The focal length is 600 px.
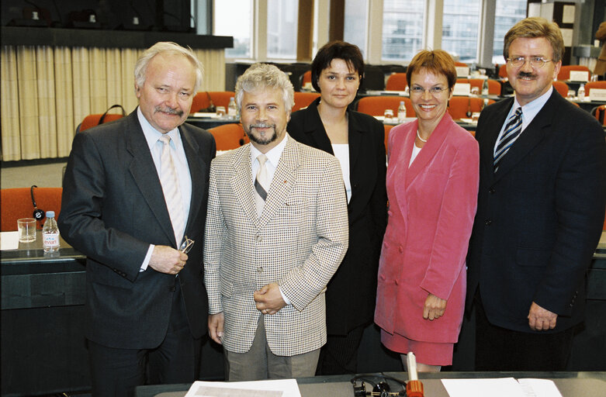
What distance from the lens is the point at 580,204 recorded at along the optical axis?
7.03 feet

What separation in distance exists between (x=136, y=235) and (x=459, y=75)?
389 inches

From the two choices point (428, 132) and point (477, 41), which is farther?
point (477, 41)

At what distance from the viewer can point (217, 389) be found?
1.65 meters

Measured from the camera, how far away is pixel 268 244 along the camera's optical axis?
6.96ft

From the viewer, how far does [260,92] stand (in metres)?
2.11

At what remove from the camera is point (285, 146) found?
2199 mm

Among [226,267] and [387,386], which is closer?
[387,386]

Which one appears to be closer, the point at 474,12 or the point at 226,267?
the point at 226,267

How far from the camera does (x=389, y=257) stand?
251 centimetres

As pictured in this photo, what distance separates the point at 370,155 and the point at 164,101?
0.93 meters

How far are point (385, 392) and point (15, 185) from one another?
21.8ft

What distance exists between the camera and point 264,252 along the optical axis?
212 cm

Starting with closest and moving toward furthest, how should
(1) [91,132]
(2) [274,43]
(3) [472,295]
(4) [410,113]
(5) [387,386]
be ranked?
(5) [387,386] → (1) [91,132] → (3) [472,295] → (4) [410,113] → (2) [274,43]

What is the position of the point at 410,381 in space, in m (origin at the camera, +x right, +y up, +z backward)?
(0.27, -0.46, -1.52)

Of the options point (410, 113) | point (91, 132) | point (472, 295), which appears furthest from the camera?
point (410, 113)

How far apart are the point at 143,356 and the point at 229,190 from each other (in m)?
0.68

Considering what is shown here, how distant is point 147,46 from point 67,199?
743 centimetres

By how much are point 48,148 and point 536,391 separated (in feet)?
25.5

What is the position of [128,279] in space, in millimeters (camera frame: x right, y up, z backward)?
(-600, -279, -2076)

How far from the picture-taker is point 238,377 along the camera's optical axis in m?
2.18

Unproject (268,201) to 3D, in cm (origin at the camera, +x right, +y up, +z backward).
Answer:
(-12, -1, -212)

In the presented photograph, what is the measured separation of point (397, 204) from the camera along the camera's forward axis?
8.00 feet
